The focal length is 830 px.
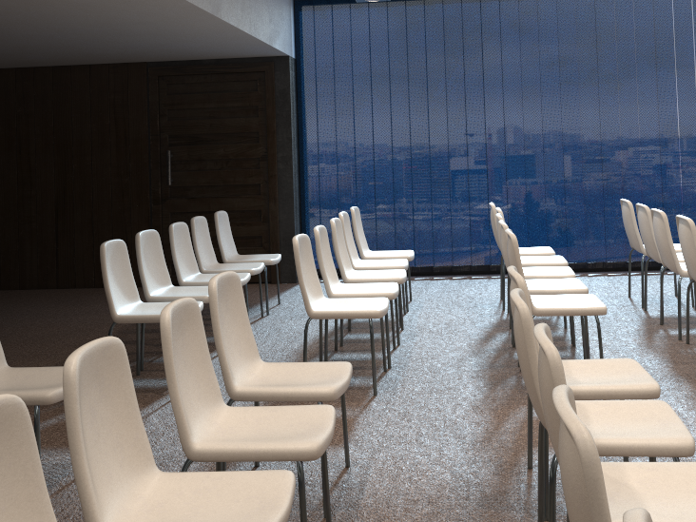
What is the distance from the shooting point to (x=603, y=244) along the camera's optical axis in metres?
8.91

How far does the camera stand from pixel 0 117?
9349mm

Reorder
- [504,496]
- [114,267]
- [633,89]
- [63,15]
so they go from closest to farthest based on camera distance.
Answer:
[504,496]
[114,267]
[63,15]
[633,89]

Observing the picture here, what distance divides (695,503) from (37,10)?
524 centimetres

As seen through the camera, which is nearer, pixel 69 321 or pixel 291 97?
pixel 69 321

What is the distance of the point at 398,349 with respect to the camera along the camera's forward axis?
237 inches

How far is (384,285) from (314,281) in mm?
687

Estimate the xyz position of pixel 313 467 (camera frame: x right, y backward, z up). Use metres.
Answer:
(-0.15, -3.92, -0.90)

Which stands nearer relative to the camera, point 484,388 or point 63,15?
point 484,388

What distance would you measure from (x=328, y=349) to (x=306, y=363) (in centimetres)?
232

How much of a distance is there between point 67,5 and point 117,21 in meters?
0.74

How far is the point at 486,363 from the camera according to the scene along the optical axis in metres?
5.52

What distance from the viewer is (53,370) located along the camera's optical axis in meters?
3.92

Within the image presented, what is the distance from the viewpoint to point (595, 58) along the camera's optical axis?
865 centimetres

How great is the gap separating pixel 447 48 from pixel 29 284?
17.3 ft

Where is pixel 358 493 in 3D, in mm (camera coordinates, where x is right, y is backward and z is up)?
(50, -3617, -933)

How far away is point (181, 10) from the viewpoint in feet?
19.4

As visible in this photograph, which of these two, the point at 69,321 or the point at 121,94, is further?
the point at 121,94

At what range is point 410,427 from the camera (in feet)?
14.4

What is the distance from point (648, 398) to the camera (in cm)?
320

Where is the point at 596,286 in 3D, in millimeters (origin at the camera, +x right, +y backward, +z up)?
(2415, -8137, -251)

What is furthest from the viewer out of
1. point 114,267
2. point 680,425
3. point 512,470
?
point 114,267

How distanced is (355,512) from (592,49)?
6.64 meters
